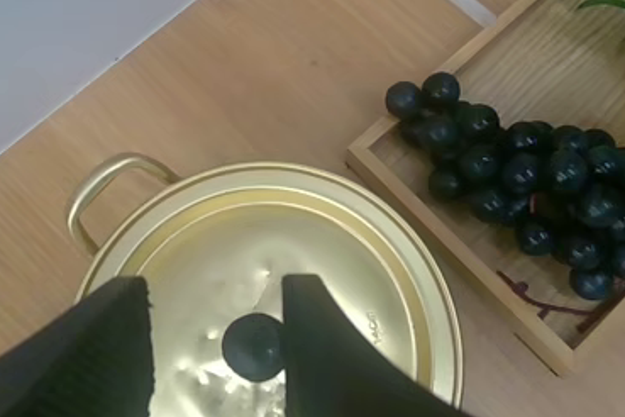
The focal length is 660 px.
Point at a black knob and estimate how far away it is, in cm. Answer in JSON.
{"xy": [251, 339], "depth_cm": 25.8}
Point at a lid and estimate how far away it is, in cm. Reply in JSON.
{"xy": [214, 243], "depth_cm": 30.4}
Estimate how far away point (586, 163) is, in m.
0.314
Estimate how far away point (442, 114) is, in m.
0.351
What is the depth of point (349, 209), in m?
0.302
